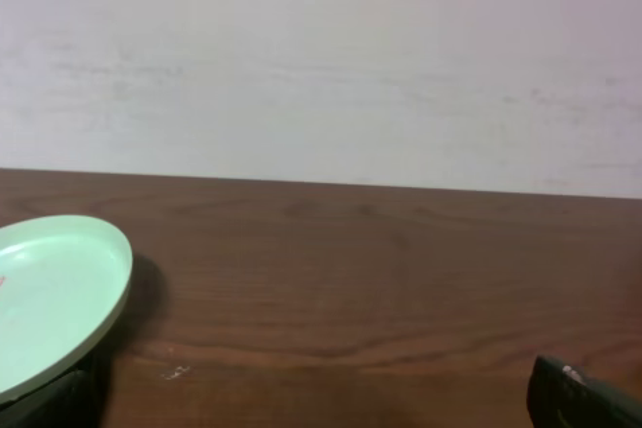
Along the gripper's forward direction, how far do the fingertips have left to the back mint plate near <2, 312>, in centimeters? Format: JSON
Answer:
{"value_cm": 20.6}
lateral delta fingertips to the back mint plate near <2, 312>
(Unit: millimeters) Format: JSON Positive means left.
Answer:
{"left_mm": 230}
